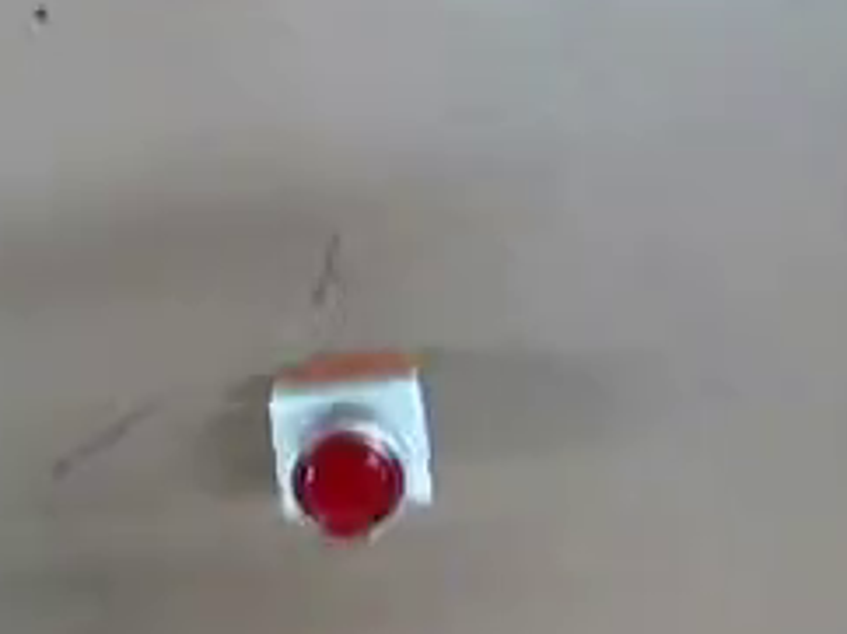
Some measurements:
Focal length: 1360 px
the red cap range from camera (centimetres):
30.1
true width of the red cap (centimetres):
2.4
